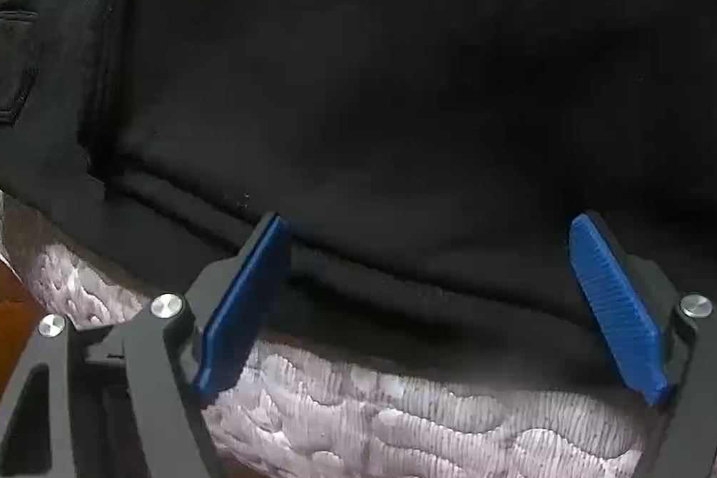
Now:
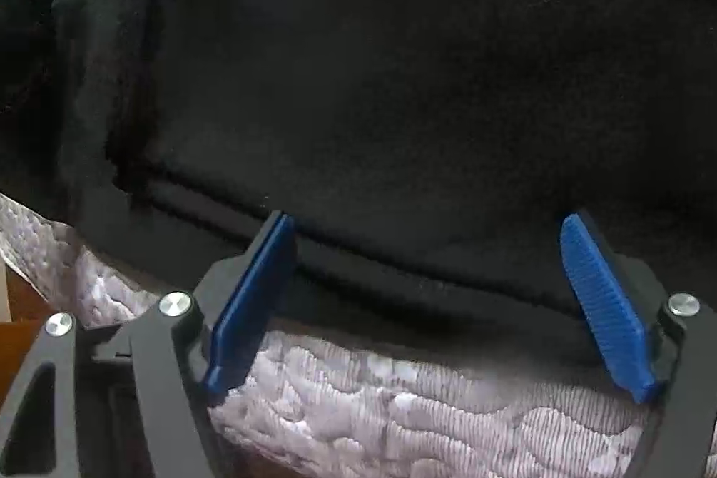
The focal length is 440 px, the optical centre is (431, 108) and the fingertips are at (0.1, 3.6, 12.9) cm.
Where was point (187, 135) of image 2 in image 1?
[166, 124]
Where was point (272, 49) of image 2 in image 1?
[254, 33]
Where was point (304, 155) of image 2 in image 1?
[292, 150]
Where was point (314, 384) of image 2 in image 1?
[292, 394]
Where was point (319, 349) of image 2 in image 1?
[298, 359]
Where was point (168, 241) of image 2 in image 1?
[143, 235]
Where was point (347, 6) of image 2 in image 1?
out of view
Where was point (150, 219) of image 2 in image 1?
[124, 211]
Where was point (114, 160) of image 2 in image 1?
[88, 148]
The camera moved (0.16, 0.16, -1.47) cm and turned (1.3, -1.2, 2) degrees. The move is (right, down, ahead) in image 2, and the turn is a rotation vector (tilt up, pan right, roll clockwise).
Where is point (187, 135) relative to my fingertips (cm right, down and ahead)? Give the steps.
Same point in image 1: (166, 124)
Lens distortion: too large to triangulate
Estimated depth ≈ 18.0 cm
Right of the camera ≈ -11.3 cm
Down from the camera ≈ 1.2 cm
From the fingertips = (right, down, depth) − fingertips = (-11.3, 1.2, 18.0) − (0.1, 3.6, 12.9) = (-11.4, -2.4, 5.1) cm
Between the fingers? no
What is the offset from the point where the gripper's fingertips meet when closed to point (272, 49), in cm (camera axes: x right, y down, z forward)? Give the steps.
Same point in image 1: (254, 33)
Lens distortion: small
Corrected for the turn = (254, 33) rotated by (-1.3, 1.2, -2) degrees = (263, 50)
Shift in x = 263 − 272 = -9 px, too small to triangulate
Estimated depth ≈ 16.1 cm
Right of the camera ≈ -6.2 cm
Down from the camera ≈ -2.3 cm
From the fingertips = (right, down, depth) − fingertips = (-6.2, -2.3, 16.1) − (0.1, 3.6, 12.9) = (-6.3, -5.9, 3.2) cm
Between the fingers? no
